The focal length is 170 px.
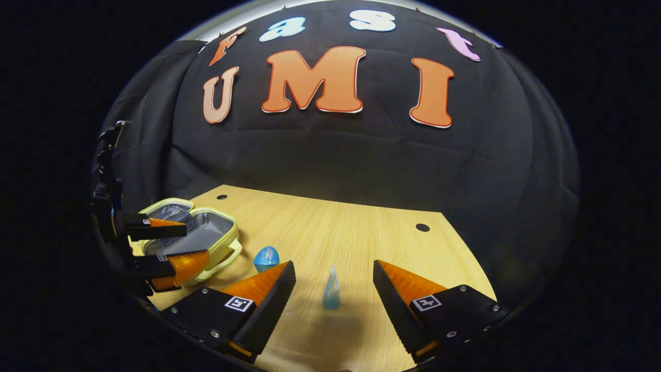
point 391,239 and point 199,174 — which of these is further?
point 199,174

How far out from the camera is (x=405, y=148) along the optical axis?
1.660 ft

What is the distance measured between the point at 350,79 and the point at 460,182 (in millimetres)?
582

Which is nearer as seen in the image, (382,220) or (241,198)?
(382,220)

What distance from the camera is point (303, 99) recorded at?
1.574ft

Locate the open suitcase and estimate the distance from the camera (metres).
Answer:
(206, 232), 0.379 metres

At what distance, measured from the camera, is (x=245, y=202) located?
1.994 feet

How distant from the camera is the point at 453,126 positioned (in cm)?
42.3

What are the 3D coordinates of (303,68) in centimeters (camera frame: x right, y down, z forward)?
(-10.3, -48.2, 42.1)

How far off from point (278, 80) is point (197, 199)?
26.66 inches

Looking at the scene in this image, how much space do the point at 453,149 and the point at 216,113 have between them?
100.7 cm

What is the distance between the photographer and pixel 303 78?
0.438 metres

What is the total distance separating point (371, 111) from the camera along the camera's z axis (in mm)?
467

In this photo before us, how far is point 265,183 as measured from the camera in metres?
0.690

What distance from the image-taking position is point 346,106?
471 millimetres

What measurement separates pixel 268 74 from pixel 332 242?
0.703 m

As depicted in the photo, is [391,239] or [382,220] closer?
[391,239]

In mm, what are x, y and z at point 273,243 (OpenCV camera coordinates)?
(-160, 158, 406)
